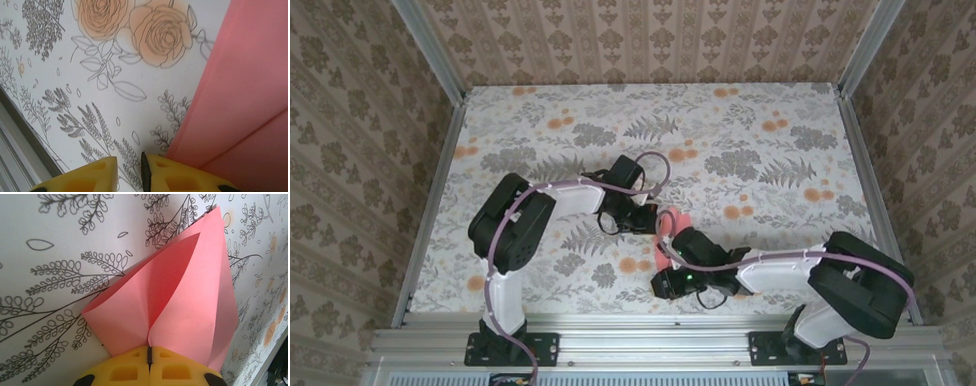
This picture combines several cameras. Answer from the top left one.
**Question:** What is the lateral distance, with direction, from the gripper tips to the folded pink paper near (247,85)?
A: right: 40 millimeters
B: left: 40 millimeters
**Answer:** A

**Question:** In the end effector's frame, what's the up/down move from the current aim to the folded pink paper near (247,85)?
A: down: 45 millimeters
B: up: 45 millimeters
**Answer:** B

